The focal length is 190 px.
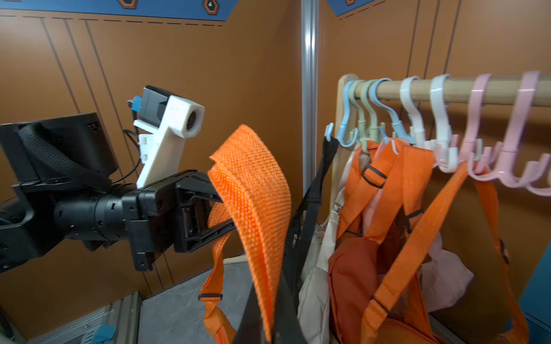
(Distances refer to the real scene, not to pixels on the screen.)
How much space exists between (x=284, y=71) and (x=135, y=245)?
67.7cm

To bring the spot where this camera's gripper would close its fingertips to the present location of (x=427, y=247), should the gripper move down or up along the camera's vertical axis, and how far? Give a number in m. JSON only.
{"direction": "down", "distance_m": 0.053}

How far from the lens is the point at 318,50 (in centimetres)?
69.2

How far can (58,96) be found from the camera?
0.44 metres

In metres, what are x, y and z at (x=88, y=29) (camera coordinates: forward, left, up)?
(0.435, 0.411, 0.293)

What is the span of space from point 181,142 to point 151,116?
0.04 meters

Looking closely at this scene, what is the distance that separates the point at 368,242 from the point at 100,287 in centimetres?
78.5

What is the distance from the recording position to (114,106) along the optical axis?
1.627 ft

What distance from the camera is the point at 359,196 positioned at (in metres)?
0.42

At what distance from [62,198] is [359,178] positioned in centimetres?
46.0

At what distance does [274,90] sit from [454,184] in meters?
0.57

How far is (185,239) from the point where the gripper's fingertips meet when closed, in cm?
12.4

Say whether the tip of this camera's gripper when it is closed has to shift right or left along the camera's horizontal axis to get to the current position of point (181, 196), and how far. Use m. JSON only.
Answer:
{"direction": "left", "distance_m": 0.084}

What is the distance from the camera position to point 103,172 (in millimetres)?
193

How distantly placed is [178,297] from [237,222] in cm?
73.1

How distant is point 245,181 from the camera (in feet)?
0.26

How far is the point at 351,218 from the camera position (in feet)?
1.45

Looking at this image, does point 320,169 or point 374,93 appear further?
point 320,169

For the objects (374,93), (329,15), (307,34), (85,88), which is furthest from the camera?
(307,34)

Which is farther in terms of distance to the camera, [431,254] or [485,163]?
[431,254]

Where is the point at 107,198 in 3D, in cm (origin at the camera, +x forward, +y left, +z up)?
(19.6, 16.5, -2.9)

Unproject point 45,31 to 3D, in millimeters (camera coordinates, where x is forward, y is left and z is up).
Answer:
(407, 476, 270)

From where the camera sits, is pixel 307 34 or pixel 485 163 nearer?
pixel 485 163

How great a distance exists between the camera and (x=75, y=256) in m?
0.55

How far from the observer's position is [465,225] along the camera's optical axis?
43.1cm

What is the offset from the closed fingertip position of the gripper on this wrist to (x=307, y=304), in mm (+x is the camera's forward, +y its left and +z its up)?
(316, -79, -219)

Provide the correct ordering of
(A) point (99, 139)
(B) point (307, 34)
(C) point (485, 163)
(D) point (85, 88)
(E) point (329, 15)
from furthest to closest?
(B) point (307, 34) > (E) point (329, 15) > (D) point (85, 88) > (C) point (485, 163) > (A) point (99, 139)
